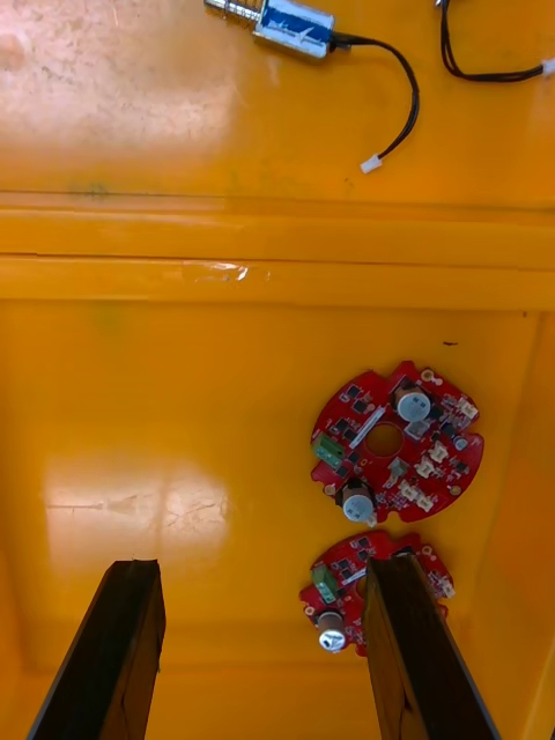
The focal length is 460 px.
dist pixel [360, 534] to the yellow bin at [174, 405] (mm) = 139
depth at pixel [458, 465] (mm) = 246
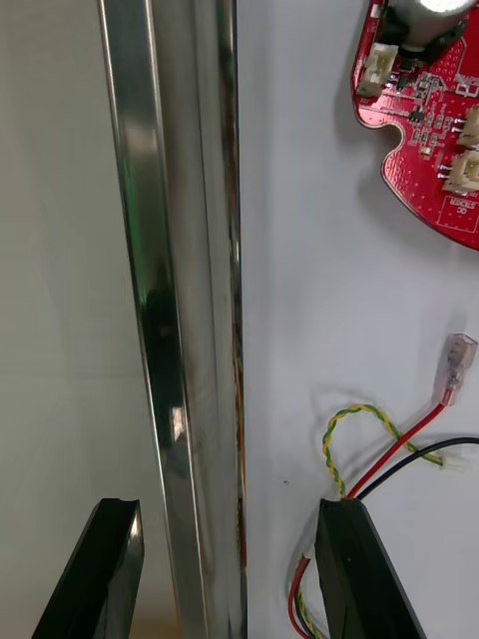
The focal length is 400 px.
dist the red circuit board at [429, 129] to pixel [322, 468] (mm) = 116
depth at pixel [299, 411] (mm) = 140
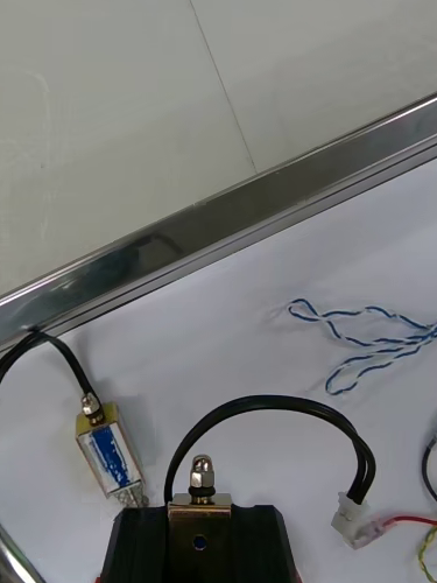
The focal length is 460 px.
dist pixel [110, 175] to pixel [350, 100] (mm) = 90
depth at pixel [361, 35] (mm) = 164
